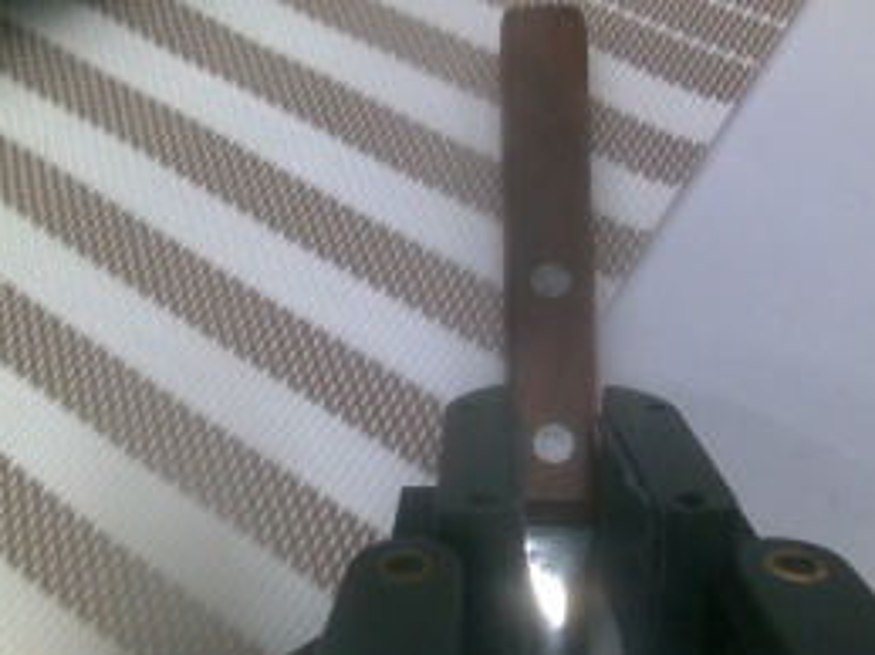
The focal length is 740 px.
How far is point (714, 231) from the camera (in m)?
0.12
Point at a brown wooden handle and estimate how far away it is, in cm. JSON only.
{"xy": [535, 346], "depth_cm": 9.0}
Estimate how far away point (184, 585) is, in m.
0.11
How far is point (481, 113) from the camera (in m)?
0.14
